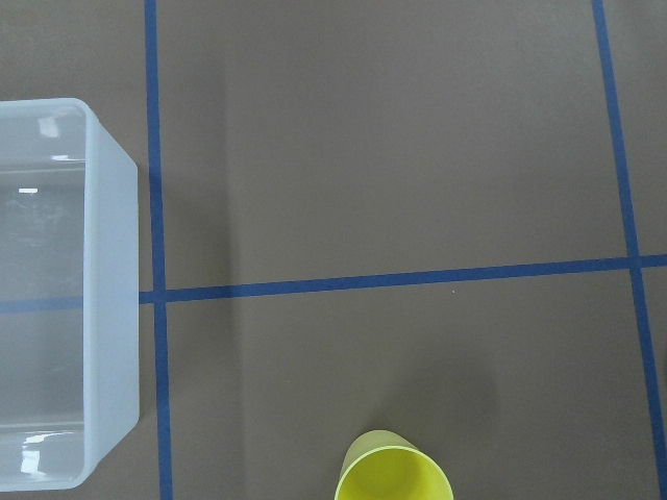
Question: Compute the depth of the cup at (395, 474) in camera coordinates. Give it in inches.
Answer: 15.2 inches

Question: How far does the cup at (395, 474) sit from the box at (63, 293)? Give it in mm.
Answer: 305 millimetres

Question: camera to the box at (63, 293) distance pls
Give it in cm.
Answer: 39.4 centimetres

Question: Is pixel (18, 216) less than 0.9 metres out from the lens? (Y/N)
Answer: Y

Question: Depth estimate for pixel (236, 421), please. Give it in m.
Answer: 0.388 metres

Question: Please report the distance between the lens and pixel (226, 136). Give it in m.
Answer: 0.412 metres

